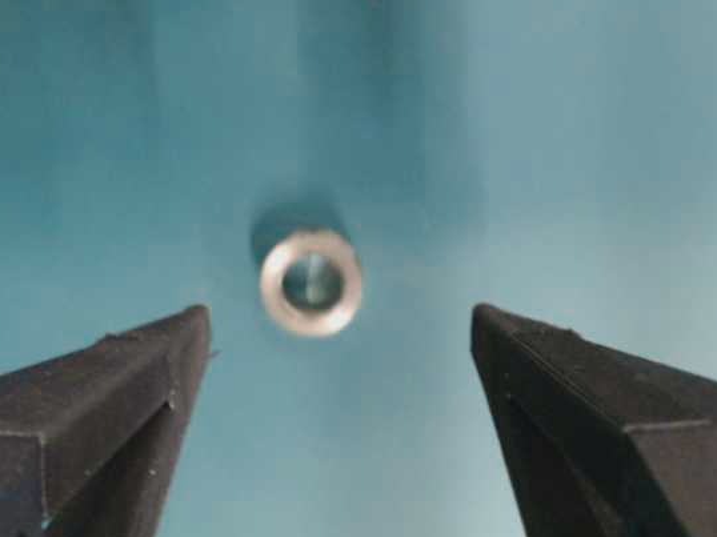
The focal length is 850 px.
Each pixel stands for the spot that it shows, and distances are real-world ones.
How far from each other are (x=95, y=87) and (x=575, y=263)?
0.126 metres

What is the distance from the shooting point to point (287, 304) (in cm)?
21.0

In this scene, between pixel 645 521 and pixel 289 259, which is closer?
pixel 645 521

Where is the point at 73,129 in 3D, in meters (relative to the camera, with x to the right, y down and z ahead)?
(-0.070, -0.034, 0.208)

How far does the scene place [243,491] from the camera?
8.72 inches

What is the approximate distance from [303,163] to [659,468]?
0.146 meters

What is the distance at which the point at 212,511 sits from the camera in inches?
8.79

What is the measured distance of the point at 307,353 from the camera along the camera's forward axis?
0.709 feet

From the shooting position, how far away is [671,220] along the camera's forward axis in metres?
0.210

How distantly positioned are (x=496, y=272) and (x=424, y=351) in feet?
0.089

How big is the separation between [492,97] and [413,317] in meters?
0.058

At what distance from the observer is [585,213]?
21.0cm

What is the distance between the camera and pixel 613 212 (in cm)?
21.0

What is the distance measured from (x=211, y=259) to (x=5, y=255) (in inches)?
2.03

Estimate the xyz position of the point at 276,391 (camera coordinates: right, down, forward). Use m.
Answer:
(-0.021, 0.031, 0.217)

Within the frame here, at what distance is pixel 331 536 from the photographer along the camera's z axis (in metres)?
0.223

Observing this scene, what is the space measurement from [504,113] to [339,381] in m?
0.079

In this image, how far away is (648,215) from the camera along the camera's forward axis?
0.210 m

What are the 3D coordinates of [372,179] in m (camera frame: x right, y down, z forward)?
(0.003, -0.022, 0.211)

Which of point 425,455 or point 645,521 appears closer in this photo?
point 645,521
